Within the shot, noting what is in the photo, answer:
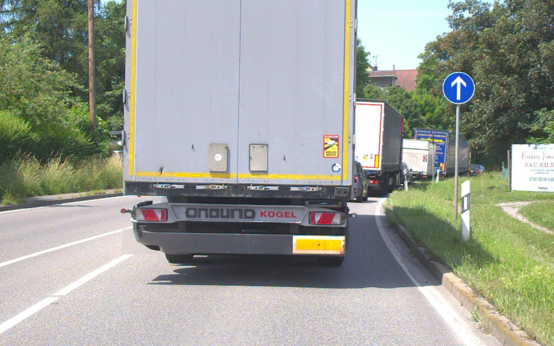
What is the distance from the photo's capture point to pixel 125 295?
39.4ft

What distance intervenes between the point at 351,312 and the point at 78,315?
2575 millimetres

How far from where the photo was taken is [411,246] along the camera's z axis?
1900 cm

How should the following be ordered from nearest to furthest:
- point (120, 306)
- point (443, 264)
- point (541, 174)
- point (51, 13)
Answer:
1. point (120, 306)
2. point (443, 264)
3. point (541, 174)
4. point (51, 13)

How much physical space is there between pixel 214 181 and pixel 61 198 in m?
19.9

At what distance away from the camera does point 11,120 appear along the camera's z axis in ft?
112

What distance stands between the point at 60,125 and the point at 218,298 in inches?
1118

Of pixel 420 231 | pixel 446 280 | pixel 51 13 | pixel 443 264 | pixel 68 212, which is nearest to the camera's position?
pixel 446 280

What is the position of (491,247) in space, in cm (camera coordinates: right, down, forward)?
(290, 100, 1550)

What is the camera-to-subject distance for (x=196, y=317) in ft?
34.3

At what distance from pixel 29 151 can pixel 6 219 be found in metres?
11.6

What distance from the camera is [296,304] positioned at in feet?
37.3

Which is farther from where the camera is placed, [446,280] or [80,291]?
[446,280]

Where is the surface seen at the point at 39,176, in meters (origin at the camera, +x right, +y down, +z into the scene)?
(-6.91, 0.09, 33.35)

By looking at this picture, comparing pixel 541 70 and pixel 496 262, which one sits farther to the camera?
pixel 541 70

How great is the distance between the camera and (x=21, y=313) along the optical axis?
10.5 m

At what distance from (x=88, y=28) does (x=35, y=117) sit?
1464 centimetres

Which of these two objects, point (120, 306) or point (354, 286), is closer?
point (120, 306)

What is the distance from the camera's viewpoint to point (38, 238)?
1922cm

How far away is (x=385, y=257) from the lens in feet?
55.3

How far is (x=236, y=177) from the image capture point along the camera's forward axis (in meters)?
12.4

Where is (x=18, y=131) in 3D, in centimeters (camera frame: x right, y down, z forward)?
(-769, -122, 3402)

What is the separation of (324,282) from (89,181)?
25775mm
